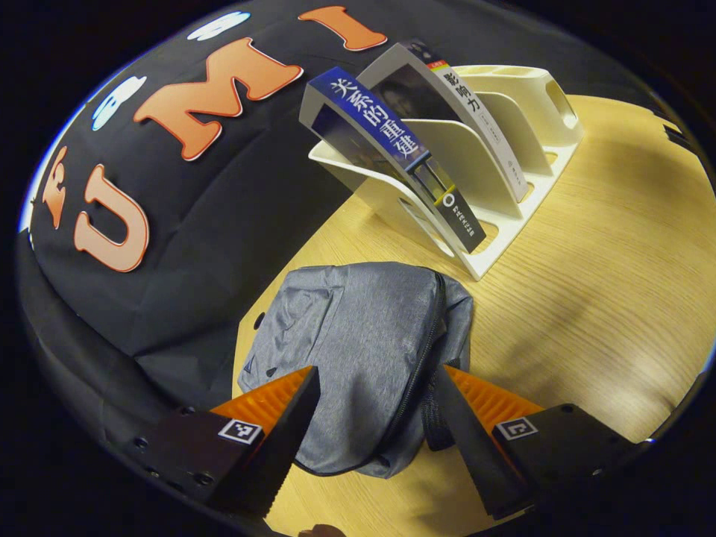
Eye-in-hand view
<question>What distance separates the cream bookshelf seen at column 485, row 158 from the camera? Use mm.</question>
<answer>175 mm.</answer>
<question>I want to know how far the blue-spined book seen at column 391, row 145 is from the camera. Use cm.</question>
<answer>17.4 cm.</answer>
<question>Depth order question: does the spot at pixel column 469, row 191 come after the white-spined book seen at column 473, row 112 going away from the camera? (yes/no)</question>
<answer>Yes.</answer>
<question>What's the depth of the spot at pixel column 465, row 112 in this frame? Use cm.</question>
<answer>16.8 cm.</answer>
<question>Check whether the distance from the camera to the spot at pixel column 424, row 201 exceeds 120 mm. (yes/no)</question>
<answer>Yes.</answer>
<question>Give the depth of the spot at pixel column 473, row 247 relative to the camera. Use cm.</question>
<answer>24.4 cm.</answer>
